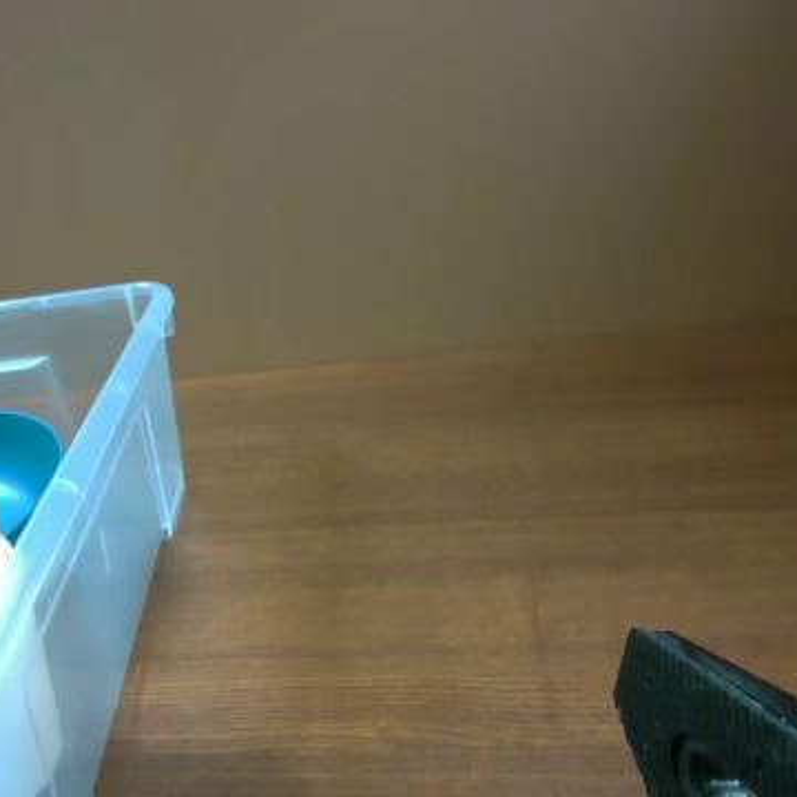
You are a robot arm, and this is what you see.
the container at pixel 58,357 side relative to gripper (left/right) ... left
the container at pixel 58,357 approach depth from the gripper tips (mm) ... 368
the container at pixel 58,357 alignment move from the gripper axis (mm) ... left: 158, down: 102
